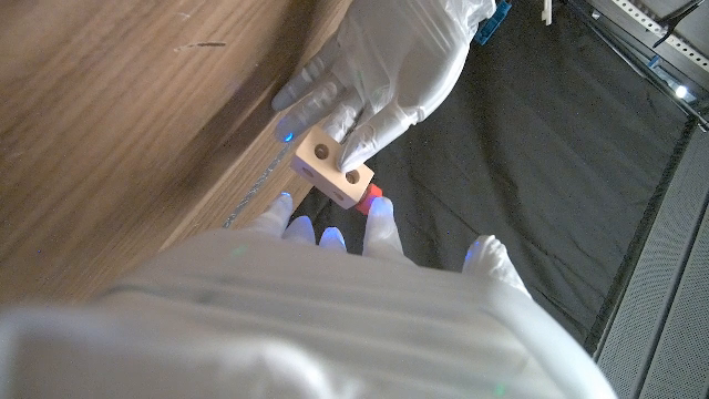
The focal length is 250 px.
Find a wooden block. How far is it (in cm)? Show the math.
Pixel: (343, 186)
Edge pixels: (300, 144), (364, 193)
Size in the image = √((364 − 300)² + (193 − 144)²) = 81 px
Actual size ≈ 6.1 cm
Depth = focal length × actual size / size in the image = 250 × 6.1 / 81 = 18.8 cm
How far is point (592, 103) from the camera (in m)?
0.752
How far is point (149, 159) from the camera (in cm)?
18.0
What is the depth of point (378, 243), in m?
0.124
